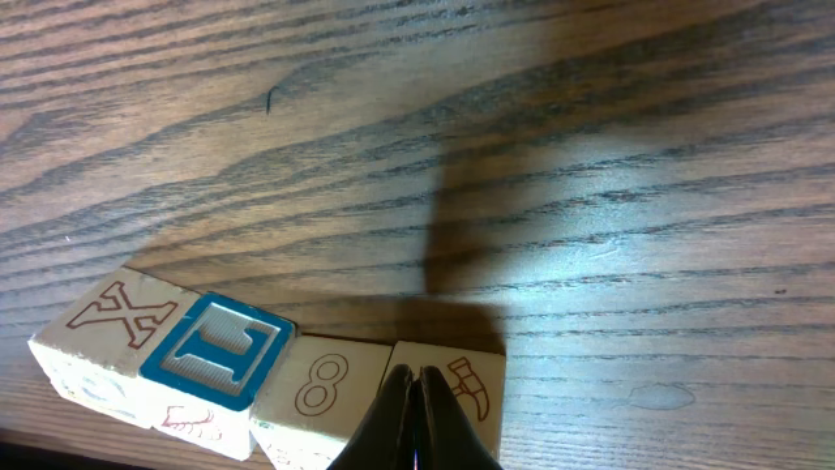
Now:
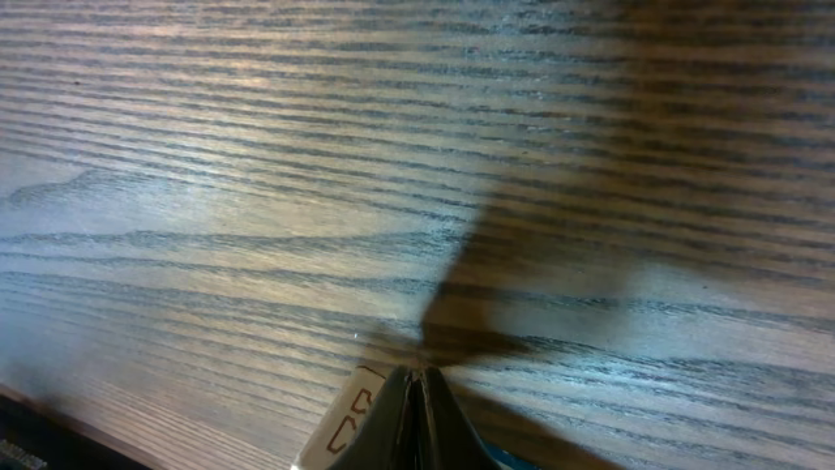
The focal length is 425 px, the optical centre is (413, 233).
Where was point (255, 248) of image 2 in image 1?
out of view
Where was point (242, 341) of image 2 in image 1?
[21, 279]
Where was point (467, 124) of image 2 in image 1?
out of view
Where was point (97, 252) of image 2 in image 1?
out of view
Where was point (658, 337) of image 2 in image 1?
[203, 154]
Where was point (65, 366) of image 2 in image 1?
out of view
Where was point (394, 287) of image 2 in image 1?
[58, 179]
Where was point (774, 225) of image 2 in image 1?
[178, 30]
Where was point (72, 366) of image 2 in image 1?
out of view
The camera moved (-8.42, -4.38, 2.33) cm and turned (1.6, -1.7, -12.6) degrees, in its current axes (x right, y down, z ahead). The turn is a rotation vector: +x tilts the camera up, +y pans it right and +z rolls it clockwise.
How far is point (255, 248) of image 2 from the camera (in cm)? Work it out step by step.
In image 1: out of view, so can't triangulate
Depth: about 10.6 cm
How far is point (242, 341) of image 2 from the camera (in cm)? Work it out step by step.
In image 1: (21, 279)
Lens distortion: small
Without the rotation = (21, 279) rotated by (-1.6, 1.7, 12.6) degrees = (42, 206)
Disparity in x = 42 - 242 = -200 px
Pixels from centre = 42 - 413 = -371 px
Depth = (focal length * move right - pixels from centre * move ahead) / disparity = (425 * (-8.42) - (-371) * 2.33) / (-200) = (-3578.5 - (-864.43)) / (-200) = -2714.07 / (-200) = 13.6 cm
